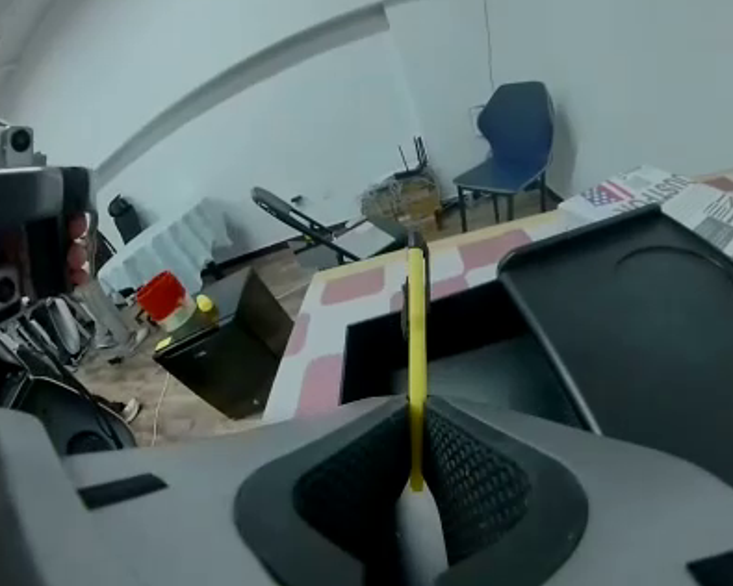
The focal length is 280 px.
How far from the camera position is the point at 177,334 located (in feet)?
3.603

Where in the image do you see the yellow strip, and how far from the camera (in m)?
(416, 342), 0.108 m

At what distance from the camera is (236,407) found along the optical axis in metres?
1.328

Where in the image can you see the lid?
(719,362)

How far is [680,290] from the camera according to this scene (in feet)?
0.325

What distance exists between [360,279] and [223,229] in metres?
2.186

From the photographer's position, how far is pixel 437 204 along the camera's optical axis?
1.842 meters

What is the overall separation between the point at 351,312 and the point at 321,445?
23.9cm

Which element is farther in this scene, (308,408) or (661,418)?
(308,408)

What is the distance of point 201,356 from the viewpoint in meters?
1.091

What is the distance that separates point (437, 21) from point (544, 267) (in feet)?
6.315

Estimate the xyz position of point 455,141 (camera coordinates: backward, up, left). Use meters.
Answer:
(-1.694, 1.047, -0.593)

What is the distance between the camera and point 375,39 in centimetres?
137.7

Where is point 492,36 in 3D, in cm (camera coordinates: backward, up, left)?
(-115.5, 154.0, -69.8)

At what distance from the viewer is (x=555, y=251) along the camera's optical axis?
6.05 inches

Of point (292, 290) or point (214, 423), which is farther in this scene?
point (292, 290)

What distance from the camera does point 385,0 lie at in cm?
114.8

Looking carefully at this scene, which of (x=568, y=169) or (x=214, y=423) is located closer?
(x=568, y=169)

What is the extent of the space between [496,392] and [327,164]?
84.38 inches
